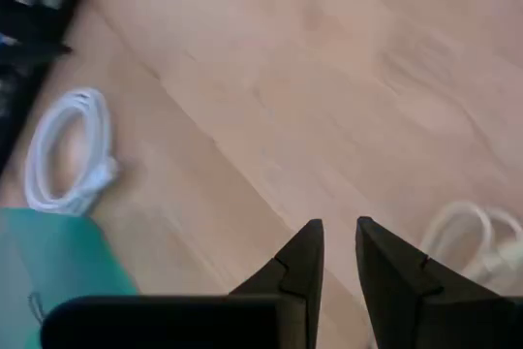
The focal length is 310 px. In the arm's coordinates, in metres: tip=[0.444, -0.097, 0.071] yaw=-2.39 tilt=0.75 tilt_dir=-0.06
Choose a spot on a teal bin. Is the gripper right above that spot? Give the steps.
Teal bin: at (57, 265)
Going straight down, the gripper lands at: (397, 227)
Error right in the picture ≈ -0.288 m
Error up in the picture ≈ -0.034 m
Picture right, in the arm's axes = (cos(yaw), sin(yaw)) = (cos(-2.39), sin(-2.39)) = (-0.731, -0.683)
Picture up, in the arm's axes = (-sin(yaw), cos(yaw)) = (0.683, -0.731)
Move = error right · picture right + error up · picture up = -0.288 · (-0.731, -0.683) + (-0.034) · (0.683, -0.731) = (0.187, 0.222) m
Target = tip + move = (0.444, -0.097) + (0.187, 0.222) = (0.631, 0.125) m
Distance to move = √(0.187² + 0.222²) = 0.290 m
Lined up (within 0.02 m)? 0.290 ≥ 0.02, so no
